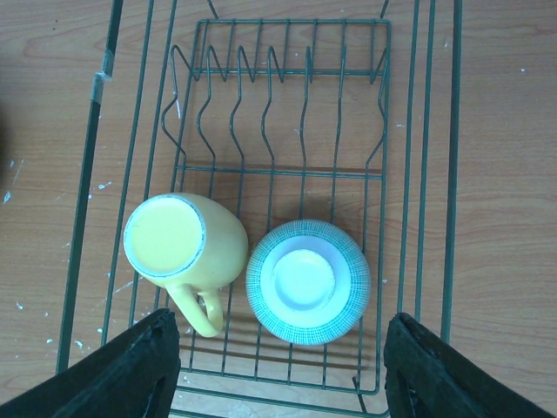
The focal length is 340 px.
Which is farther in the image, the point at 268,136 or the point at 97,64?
the point at 97,64

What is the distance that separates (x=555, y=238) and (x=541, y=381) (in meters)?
0.128

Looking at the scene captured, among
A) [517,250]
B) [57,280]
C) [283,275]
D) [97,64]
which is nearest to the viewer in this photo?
[283,275]

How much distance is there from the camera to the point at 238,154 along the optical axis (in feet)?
1.163

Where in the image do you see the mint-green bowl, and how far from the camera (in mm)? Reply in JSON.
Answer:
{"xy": [306, 280], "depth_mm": 257}

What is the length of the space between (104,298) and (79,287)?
3.1 centimetres

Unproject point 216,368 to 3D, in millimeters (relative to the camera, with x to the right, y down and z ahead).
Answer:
(-60, 156, 328)

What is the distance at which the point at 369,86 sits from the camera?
349 millimetres

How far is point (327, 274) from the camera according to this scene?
254 millimetres

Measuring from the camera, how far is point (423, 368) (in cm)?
7.0

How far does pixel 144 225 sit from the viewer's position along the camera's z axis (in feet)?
0.749

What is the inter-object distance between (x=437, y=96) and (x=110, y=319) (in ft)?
1.320

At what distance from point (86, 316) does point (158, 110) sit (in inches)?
9.05

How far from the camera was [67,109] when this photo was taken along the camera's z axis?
38.4 centimetres

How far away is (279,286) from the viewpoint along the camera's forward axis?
0.259m

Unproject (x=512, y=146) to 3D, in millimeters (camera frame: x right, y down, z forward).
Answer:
(226, -59, 326)

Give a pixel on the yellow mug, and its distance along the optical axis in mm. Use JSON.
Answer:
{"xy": [184, 239], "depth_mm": 225}

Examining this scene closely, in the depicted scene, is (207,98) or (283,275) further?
(207,98)

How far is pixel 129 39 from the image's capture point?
1.270 ft
